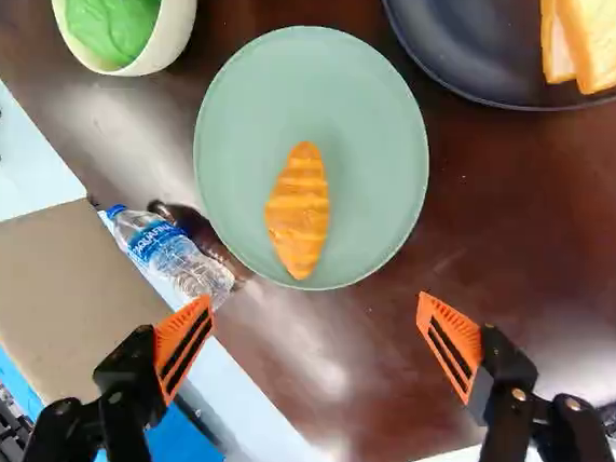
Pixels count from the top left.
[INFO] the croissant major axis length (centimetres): 14.0
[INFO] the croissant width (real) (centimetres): 6.5
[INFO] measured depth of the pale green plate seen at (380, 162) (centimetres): 24.5
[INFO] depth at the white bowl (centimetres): 24.7
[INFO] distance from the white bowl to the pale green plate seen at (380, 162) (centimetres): 23.4
